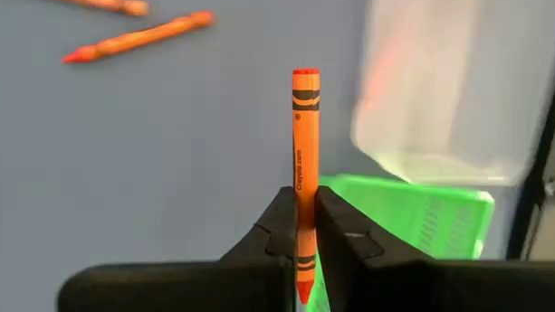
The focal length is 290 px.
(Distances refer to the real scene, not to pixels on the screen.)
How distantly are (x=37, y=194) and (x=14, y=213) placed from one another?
0.059 feet

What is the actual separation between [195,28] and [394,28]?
0.159 meters

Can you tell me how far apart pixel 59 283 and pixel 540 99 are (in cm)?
47.1

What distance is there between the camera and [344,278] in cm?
7.1

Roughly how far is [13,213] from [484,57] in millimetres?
399

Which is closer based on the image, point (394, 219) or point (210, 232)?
point (210, 232)

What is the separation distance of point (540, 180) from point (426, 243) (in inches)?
6.29

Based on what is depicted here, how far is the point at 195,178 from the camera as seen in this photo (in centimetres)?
21.7

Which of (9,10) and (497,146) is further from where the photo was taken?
(497,146)

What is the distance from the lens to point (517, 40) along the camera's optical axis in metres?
0.281

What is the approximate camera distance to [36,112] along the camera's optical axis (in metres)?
0.180

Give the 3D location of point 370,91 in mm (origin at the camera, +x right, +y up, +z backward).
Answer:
(78, 54, -245)

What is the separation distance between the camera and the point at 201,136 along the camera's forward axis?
8.37 inches

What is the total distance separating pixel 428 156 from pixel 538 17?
17.6 centimetres

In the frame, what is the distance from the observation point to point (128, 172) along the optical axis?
0.203 metres

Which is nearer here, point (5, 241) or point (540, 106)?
point (5, 241)

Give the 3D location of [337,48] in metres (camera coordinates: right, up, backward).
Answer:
(0.047, 0.084, -0.229)

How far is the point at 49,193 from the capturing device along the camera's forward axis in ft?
0.627

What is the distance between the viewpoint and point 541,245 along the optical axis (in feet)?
1.117

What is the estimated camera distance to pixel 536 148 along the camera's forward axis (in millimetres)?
320

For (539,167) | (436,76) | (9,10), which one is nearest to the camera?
(9,10)

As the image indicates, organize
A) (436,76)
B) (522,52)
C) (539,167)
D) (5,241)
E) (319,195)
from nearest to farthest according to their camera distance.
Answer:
(319,195) < (5,241) < (436,76) < (522,52) < (539,167)

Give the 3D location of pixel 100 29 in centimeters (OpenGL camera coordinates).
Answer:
(-11.0, 7.9, -18.1)
